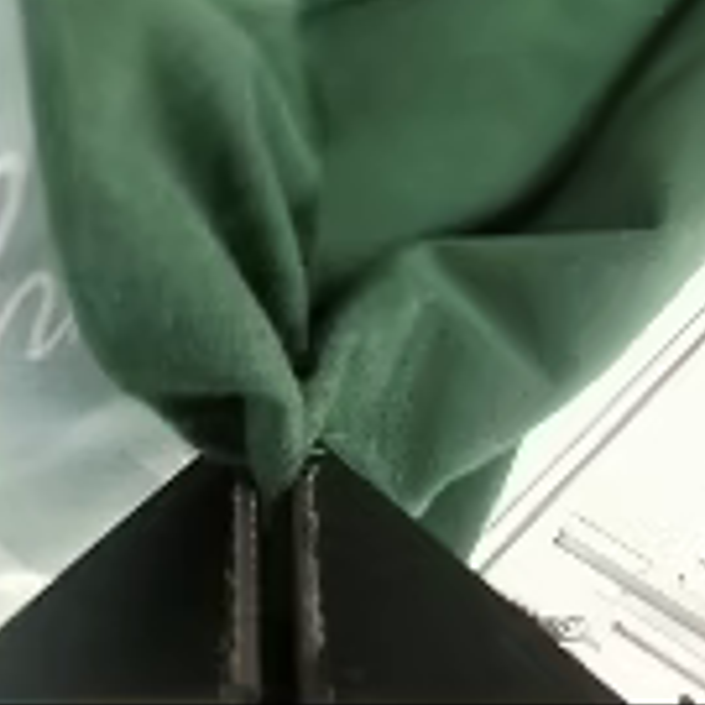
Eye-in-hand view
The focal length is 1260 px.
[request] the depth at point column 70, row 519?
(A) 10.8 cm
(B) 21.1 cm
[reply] B
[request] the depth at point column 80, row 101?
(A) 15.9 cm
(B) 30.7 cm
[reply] A
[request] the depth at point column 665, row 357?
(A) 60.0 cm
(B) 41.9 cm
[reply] B
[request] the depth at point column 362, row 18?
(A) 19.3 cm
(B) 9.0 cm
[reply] A
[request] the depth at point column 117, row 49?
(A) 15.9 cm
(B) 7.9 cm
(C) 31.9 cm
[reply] A
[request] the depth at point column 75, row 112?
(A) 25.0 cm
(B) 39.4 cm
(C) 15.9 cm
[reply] C
